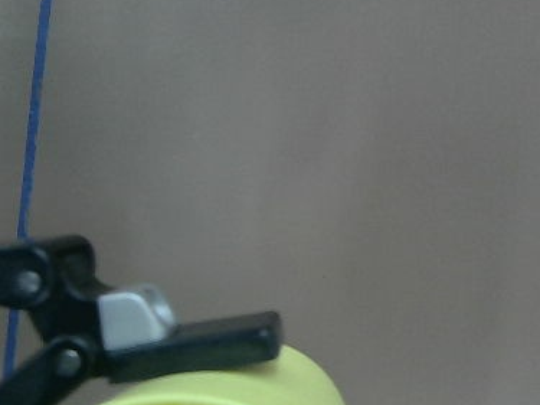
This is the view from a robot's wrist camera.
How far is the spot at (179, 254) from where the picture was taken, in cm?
Looks like 45cm.
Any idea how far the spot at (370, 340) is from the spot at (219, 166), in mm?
About 145mm.
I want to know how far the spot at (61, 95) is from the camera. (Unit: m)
0.49m, roughly.
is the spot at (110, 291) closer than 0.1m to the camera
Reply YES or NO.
NO
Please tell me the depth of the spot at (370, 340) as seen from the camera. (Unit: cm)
39cm.
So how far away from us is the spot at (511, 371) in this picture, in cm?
Maybe 36cm.
